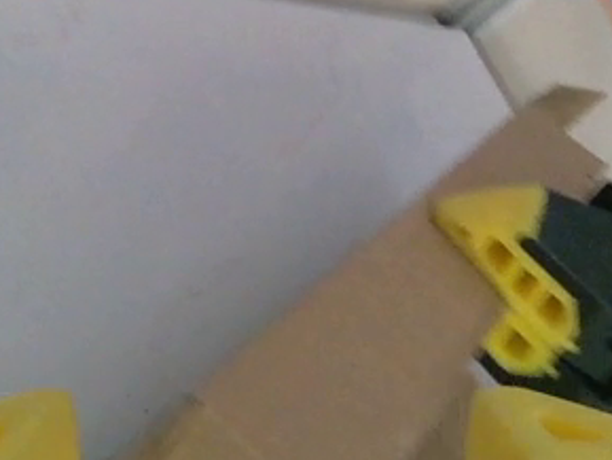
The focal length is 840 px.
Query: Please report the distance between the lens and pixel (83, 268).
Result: I'd estimate 41.1 centimeters.
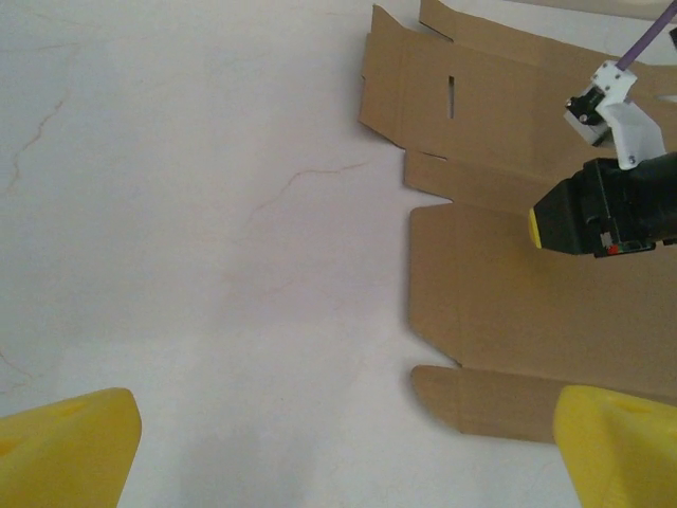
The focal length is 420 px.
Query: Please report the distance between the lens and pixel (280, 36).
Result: I'd estimate 44.4 centimeters.
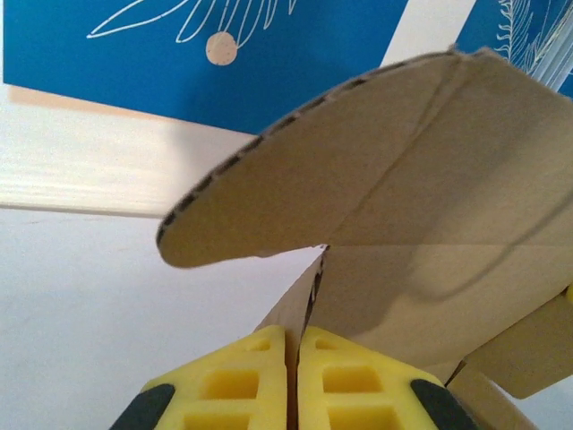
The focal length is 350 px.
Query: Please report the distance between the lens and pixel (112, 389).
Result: I'd estimate 24.1 centimeters.
